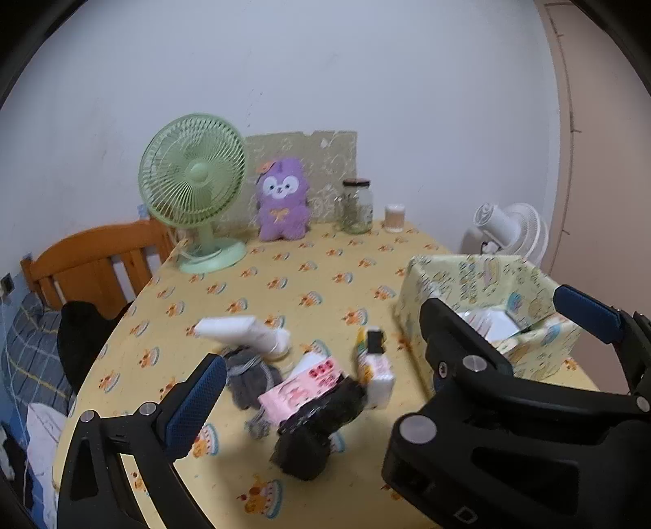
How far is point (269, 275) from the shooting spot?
473 mm

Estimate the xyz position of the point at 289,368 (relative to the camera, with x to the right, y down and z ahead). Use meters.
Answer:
(-0.045, 0.096, 0.278)

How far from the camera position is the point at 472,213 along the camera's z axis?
0.826m

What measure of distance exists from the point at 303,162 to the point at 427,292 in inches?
22.65

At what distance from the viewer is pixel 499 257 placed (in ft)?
0.955

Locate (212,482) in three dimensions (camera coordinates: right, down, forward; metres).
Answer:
(-0.102, 0.173, 0.150)

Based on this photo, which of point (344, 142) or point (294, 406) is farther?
point (344, 142)

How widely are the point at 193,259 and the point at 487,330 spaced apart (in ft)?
1.860

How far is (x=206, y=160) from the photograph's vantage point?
1.205ft

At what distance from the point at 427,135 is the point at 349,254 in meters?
0.509

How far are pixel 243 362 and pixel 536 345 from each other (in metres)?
0.276

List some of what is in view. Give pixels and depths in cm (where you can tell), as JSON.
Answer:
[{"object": "glass jar", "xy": [357, 205]}, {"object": "green fan", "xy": [193, 183], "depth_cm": 36.8}, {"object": "purple plush", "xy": [282, 200], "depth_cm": 59.4}, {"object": "white-and-yellow tissue pack", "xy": [376, 372], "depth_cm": 20.6}, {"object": "pink tissue pack", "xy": [303, 388], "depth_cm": 22.7}, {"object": "black cloth", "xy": [321, 427], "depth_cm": 17.4}]

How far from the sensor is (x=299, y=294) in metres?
0.415

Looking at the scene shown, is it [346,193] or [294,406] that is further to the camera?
[346,193]

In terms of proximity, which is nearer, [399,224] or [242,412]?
[242,412]

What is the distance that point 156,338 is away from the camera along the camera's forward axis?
0.312 meters

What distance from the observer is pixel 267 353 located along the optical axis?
25.7 cm

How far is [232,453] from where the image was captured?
18.1 cm
